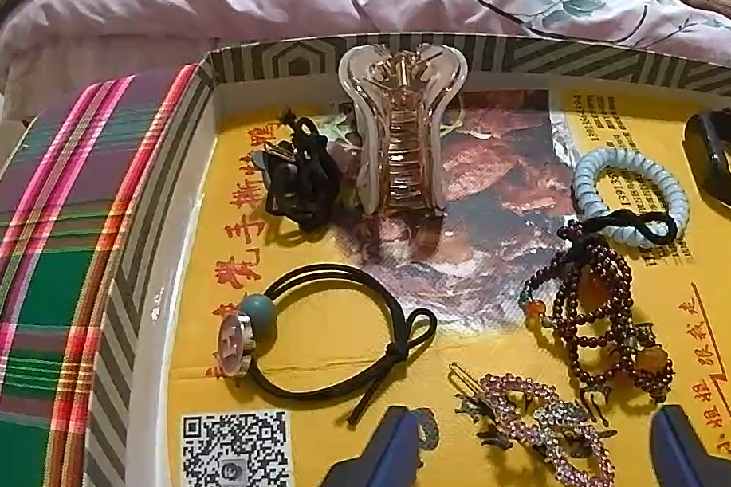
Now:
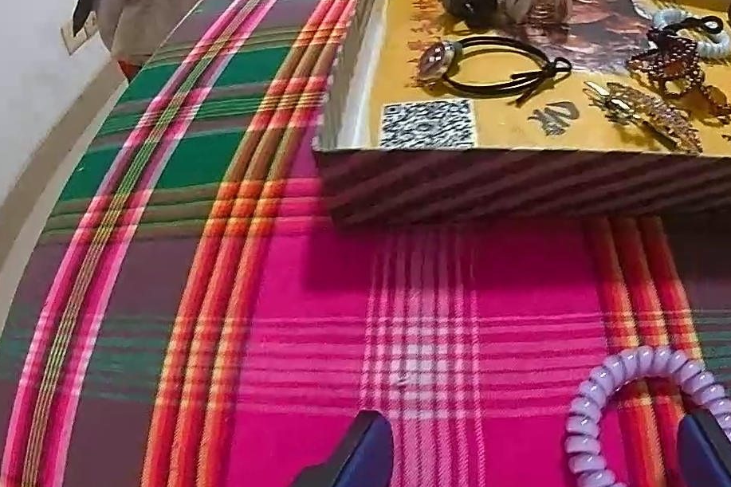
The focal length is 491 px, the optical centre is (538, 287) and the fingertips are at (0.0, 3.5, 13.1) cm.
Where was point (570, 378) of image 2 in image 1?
out of view
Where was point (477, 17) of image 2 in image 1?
[309, 211]
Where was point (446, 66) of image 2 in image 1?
[248, 355]
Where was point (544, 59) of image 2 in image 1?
[395, 314]
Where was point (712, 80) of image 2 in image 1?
[650, 312]
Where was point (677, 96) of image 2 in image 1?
[592, 365]
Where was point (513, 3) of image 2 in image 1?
[361, 183]
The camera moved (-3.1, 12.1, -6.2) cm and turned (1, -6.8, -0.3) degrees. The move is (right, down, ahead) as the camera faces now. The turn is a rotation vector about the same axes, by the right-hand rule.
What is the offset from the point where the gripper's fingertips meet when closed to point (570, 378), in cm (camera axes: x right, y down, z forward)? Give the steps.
In image 1: out of view, so can't triangulate
Estimated depth ≈ 13.8 cm
Right of the camera = (x - centre x) × depth / focal length = (570 - 538) × 13.8 / 491 = 0.9 cm
Down from the camera = (y - centre y) × depth / focal length = (378 - 287) × 13.8 / 491 = 2.6 cm
Offset = (right, down, depth) - fingertips = (0.9, 2.6, 13.8) - (0.0, 3.5, 13.1) = (0.9, -0.9, 0.7) cm
Between the fingers? maybe
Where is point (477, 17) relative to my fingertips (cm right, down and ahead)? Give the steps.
In image 1: (309, 211)
Lens distortion: too large to triangulate
Estimated depth ≈ 23.5 cm
Right of the camera ≈ -3.3 cm
Down from the camera ≈ -14.6 cm
Offset = (right, down, depth) - fingertips = (-3.3, -14.6, 23.5) - (0.0, 3.5, 13.1) = (-3.3, -18.1, 10.4) cm
Between the fingers? no
